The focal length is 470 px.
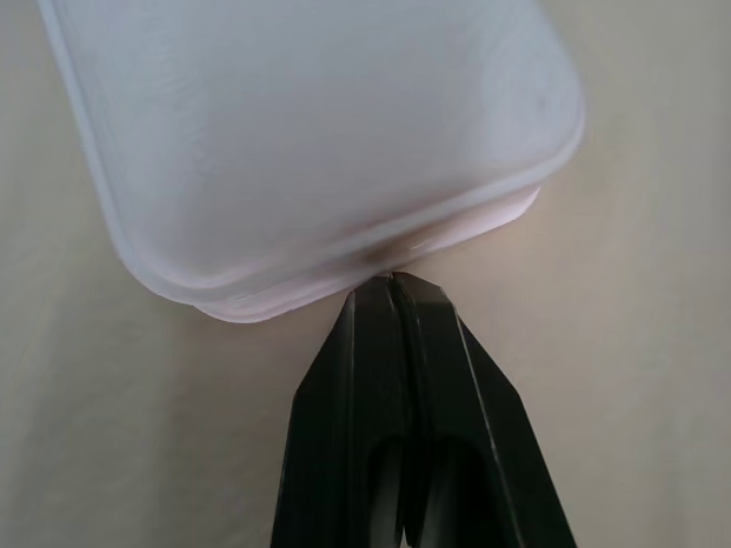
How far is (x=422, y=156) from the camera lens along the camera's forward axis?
85mm

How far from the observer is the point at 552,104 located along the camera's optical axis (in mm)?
92

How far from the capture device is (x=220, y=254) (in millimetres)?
81

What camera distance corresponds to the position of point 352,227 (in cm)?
8.1

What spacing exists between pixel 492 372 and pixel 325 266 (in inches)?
1.40

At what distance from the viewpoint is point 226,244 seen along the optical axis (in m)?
0.081

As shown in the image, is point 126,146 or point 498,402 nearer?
point 498,402

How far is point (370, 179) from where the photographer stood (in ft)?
0.273

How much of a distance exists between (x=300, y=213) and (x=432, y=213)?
0.078ft

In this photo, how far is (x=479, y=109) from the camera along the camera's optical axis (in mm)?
89

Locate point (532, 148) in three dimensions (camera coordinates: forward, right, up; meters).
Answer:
(0.087, 0.031, 0.024)

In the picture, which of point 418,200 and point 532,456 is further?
point 418,200

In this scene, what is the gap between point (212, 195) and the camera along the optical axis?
8.3cm

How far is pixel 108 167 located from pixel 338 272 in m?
0.048

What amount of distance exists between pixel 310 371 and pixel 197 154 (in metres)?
0.047

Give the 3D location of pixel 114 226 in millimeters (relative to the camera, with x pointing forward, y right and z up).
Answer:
(85, -46, 9)

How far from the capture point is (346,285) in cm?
9.9

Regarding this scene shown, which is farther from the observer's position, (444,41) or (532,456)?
(444,41)

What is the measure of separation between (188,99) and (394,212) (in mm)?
46

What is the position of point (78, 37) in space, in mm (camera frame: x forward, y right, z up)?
(94, -59, 49)

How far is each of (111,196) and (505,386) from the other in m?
0.076
